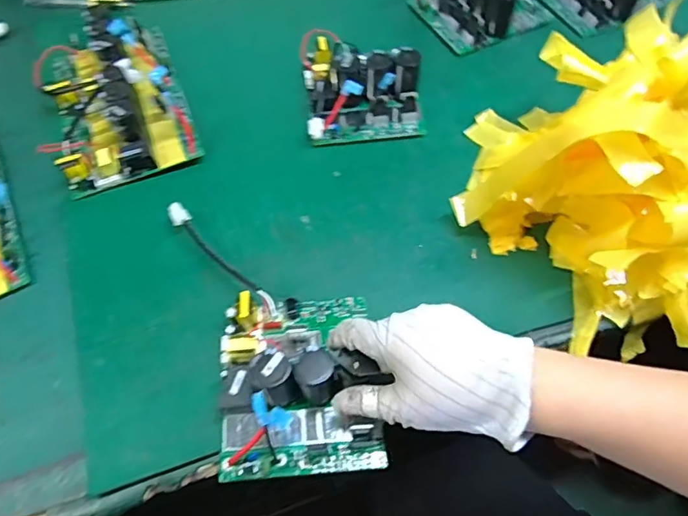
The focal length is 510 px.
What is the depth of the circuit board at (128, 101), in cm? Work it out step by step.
Endpoints: (88, 6), (147, 176)
Physical span ≈ 20.3 cm
Span in pixels = sqrt((147 - 88)^2 + (176 - 6)^2) = 180 px
Distance from the camera = focal length * physical span / span in pixels = 510 * 20.3 / 180 = 57.5 cm
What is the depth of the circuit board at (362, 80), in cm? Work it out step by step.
Endpoints: (302, 76), (420, 76)
Physical span ≈ 12.9 cm
Span in pixels = 420 - 302 = 118 px
Distance from the camera = focal length * physical span / span in pixels = 510 * 12.9 / 118 = 55.8 cm
